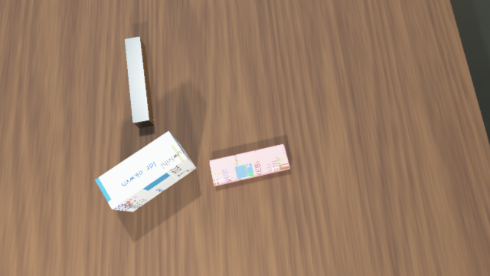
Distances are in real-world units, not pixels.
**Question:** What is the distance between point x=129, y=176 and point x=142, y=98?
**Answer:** Around 4 inches.

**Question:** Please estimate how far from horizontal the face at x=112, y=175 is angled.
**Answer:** Around 0°.

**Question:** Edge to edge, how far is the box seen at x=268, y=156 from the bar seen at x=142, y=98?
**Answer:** Around 3 inches.

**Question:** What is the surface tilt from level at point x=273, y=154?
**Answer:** Around 0°.

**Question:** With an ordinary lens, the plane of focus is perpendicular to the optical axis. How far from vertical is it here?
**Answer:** Around 75°.

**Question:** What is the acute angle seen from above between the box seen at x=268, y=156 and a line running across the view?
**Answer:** Around 13°.

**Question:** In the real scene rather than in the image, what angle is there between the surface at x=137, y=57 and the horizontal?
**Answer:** Around 1°.

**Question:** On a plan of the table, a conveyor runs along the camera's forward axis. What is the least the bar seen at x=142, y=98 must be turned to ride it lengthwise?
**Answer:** Around 6°.

